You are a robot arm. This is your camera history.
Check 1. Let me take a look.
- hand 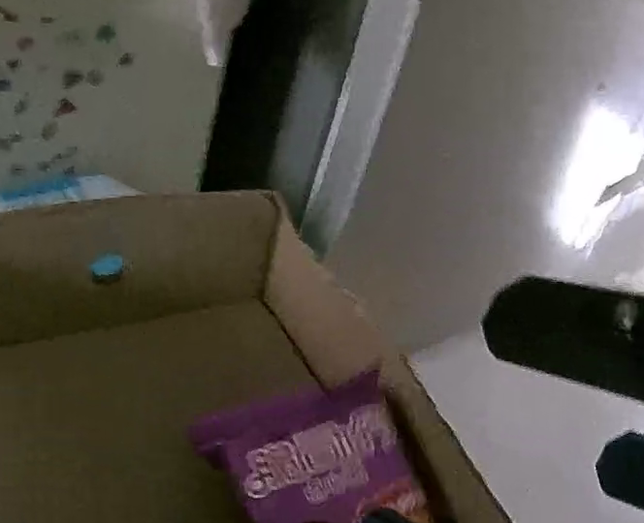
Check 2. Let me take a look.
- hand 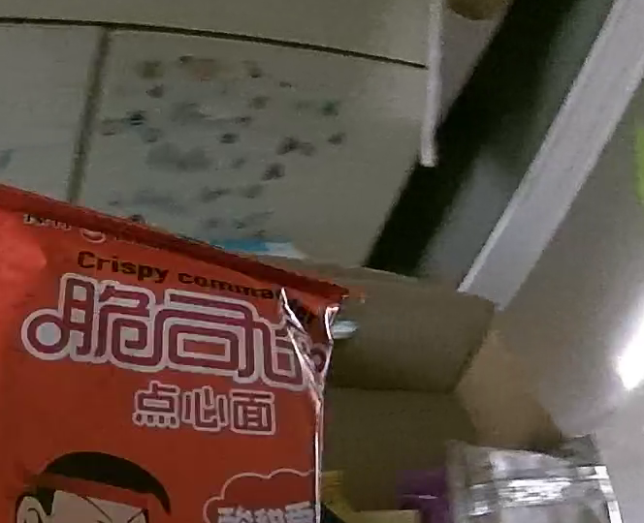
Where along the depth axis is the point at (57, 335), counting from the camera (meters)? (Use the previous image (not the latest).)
0.349
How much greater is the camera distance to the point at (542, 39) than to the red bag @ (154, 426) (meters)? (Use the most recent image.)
0.422
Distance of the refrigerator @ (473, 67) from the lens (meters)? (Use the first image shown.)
0.547
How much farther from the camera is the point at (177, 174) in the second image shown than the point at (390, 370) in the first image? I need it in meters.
0.103
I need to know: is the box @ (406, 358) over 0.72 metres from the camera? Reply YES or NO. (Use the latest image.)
NO
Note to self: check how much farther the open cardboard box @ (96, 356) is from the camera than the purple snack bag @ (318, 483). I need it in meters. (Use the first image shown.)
0.060
